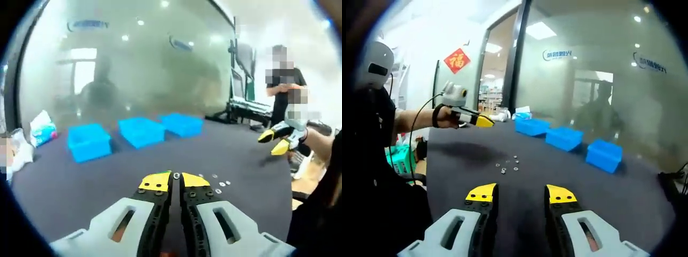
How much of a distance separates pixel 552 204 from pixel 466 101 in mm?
1894

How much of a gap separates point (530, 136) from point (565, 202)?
441 millimetres

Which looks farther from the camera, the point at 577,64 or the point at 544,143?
the point at 577,64

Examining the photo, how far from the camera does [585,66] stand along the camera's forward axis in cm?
51.0

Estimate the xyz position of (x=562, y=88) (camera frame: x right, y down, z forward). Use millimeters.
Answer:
(260, -281, 657)

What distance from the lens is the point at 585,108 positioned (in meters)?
0.570

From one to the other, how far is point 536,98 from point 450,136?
649mm

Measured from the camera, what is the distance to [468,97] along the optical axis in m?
1.629

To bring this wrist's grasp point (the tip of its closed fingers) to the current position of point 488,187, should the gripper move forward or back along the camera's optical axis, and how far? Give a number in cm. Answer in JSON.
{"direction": "back", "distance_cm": 3.3}

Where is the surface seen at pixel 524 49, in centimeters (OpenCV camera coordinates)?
(2.4, -76.3, 84.2)

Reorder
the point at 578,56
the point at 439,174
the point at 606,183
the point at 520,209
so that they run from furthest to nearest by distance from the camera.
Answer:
the point at 578,56, the point at 606,183, the point at 439,174, the point at 520,209

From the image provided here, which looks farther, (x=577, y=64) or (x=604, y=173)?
(x=577, y=64)

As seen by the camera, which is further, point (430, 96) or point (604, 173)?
point (430, 96)

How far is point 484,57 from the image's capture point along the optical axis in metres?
1.538

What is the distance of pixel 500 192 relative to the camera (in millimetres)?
180

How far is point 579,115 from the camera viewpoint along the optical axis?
0.603 meters

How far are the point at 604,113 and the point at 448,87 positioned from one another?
27.15 inches

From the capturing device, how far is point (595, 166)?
0.288 meters

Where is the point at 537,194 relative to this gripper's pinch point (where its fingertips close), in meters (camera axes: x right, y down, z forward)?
(0.018, 0.058, 0.058)

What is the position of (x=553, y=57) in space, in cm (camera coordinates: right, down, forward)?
(22.3, -53.2, 65.7)

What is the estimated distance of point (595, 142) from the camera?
382mm

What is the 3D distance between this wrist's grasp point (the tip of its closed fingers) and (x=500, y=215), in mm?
79

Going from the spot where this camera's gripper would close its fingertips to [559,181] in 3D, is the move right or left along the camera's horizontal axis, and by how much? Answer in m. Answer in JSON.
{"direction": "right", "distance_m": 0.071}

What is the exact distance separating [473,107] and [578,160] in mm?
1789

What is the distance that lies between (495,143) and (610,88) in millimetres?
627

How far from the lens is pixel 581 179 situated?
229mm

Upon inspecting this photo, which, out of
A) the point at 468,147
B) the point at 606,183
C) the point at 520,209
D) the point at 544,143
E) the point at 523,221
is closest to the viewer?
the point at 523,221
